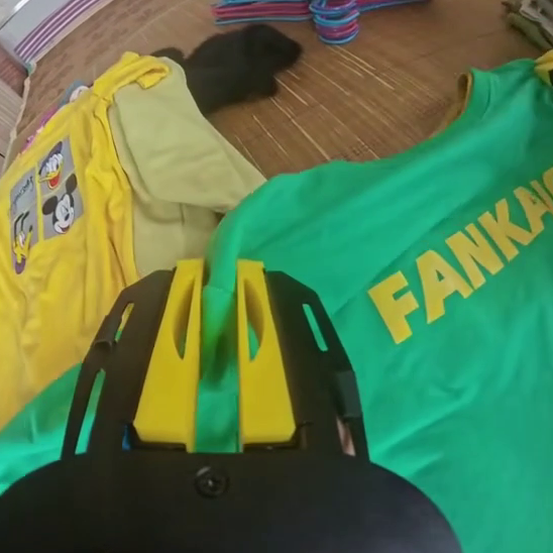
Query: Depth reading at the surface at column 41, row 56 in cm?
Result: 96.9
Query: Is the surface at column 146, row 75 at a shallower depth than the surface at column 222, row 27?
Result: yep
Query: What's the additional depth of the surface at column 331, row 71 compared with the surface at column 139, row 398 in cm?
Result: 29.4
Query: Range to the surface at column 262, row 140 in cm?
Result: 34.3
Query: What's the distance to the surface at column 2, row 397 from the camera position in cm?
Result: 25.8
Query: What's the straight distance from the surface at column 41, row 56 over to the surface at column 146, row 75 in cm?
Result: 169.7
